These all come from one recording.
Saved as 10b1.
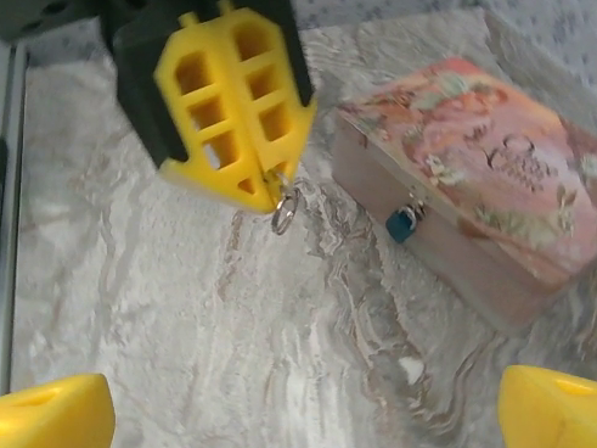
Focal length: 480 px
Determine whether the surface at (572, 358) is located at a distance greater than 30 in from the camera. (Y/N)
N

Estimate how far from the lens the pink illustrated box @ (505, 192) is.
14.9 in

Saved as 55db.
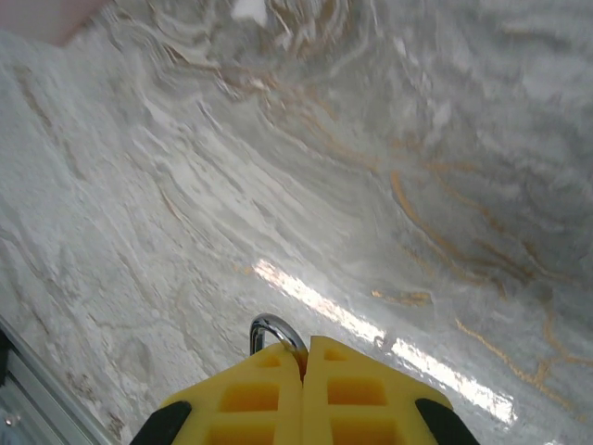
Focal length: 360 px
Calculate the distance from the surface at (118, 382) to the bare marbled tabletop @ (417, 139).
9.7 in

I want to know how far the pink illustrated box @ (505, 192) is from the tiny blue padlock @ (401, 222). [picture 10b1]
3.5 in

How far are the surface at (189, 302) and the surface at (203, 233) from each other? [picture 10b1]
2.9 in

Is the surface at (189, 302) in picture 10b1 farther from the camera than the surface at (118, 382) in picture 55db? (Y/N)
Y

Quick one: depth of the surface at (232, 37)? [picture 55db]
6.9 in

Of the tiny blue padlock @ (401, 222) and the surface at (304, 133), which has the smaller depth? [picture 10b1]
The surface at (304, 133)

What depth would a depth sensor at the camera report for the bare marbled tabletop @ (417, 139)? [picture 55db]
5.4 in

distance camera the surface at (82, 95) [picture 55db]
9.4 in

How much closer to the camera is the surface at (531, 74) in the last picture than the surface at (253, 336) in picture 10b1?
10.5 in

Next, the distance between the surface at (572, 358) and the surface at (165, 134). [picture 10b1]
15.0 in

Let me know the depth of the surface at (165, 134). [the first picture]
5.1 in

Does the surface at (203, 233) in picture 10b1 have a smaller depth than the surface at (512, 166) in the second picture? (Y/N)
N

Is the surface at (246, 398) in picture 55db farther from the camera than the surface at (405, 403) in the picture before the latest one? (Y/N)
N

